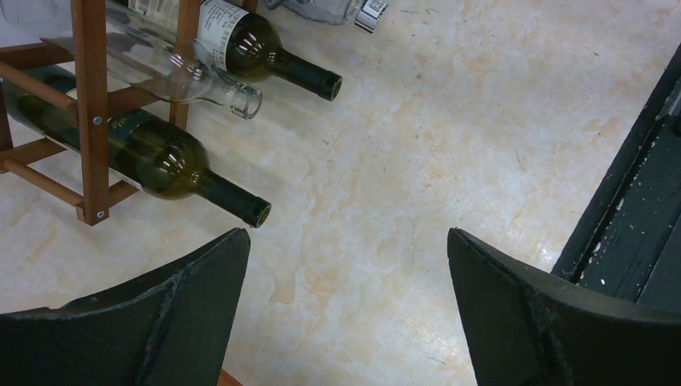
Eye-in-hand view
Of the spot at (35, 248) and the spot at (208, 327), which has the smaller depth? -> the spot at (208, 327)
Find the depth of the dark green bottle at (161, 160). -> about 33.3 cm
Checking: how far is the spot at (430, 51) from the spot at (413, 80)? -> about 5.1 cm
